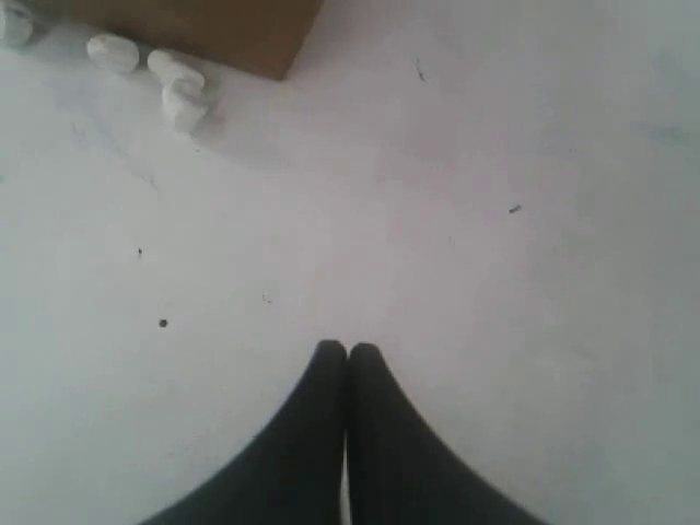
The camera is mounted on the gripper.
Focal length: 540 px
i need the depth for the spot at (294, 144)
Approximately 31.3 centimetres.
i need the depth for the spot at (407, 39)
Approximately 34.1 centimetres.
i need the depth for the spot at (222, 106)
Approximately 32.2 centimetres.
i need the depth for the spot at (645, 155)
Approximately 31.4 centimetres.
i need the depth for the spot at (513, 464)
Approximately 25.5 centimetres.
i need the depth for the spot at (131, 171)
Approximately 30.6 centimetres.
